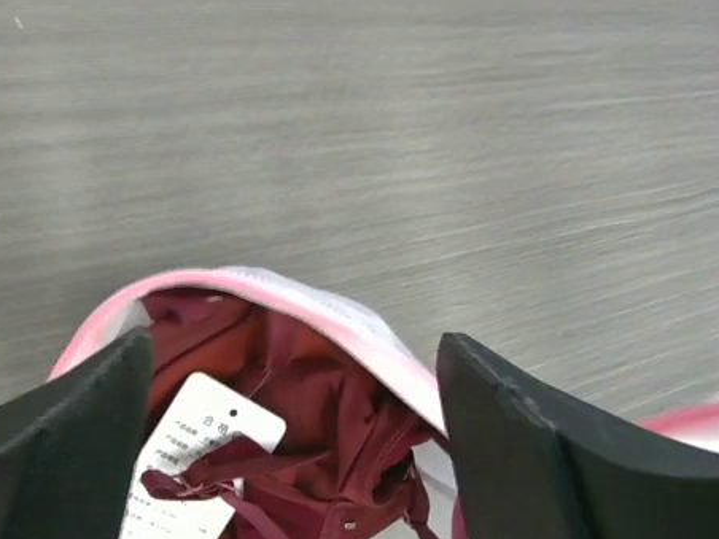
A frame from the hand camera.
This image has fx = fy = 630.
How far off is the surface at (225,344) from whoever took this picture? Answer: About 24.6 cm
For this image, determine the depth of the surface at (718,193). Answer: About 53.3 cm
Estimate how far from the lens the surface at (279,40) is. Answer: About 35.5 cm
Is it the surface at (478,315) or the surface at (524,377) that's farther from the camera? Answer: The surface at (478,315)
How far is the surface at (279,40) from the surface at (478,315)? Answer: About 20.7 cm
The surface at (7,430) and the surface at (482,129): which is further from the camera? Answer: The surface at (482,129)
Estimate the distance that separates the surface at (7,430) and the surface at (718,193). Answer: About 57.3 cm
